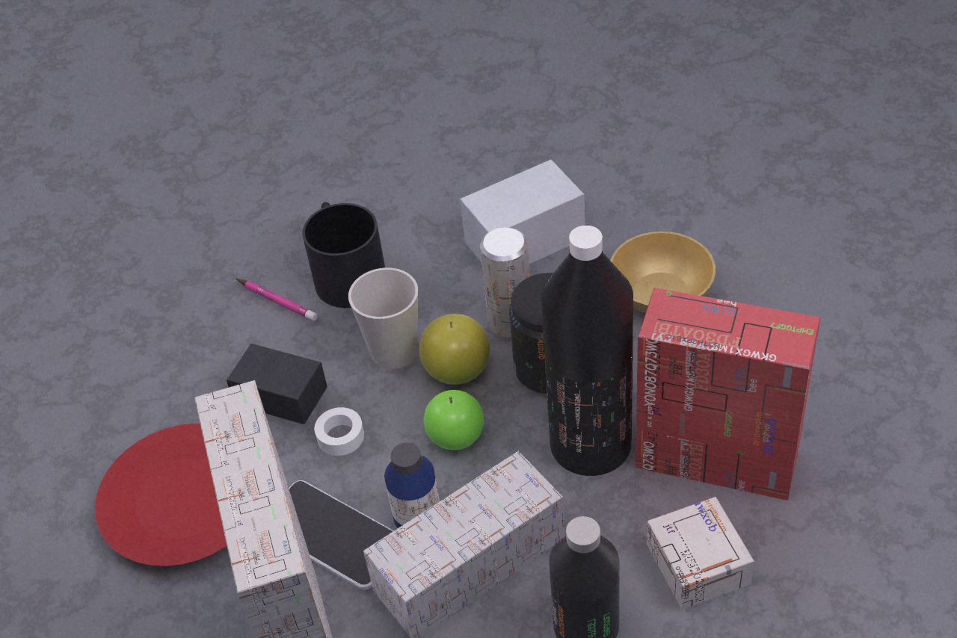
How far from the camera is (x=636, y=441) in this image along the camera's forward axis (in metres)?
1.385

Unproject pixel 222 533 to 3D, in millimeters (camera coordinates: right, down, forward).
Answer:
(-266, 223, 1390)

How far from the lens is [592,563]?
1.186 meters

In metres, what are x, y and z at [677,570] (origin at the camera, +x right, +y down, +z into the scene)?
(0.191, 0.242, 1.283)

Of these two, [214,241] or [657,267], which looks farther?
[214,241]

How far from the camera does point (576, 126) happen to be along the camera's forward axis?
180.6 centimetres

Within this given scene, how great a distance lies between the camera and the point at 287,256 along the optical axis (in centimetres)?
167.9

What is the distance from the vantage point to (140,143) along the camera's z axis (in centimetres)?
185.3

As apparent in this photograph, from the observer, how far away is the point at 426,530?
129.8 centimetres

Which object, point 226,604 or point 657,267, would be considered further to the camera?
point 657,267

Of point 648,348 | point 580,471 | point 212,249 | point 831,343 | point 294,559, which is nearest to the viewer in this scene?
point 294,559

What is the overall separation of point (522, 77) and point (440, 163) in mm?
208

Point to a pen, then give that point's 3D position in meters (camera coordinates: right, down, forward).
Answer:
(279, 299), at (-0.241, -0.023, 1.616)

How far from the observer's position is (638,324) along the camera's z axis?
155.7cm

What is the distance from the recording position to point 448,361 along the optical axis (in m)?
1.467

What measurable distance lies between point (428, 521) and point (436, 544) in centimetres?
2.8

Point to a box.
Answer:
(259, 518)

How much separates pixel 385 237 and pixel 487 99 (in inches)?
11.66

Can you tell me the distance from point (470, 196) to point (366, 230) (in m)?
0.133
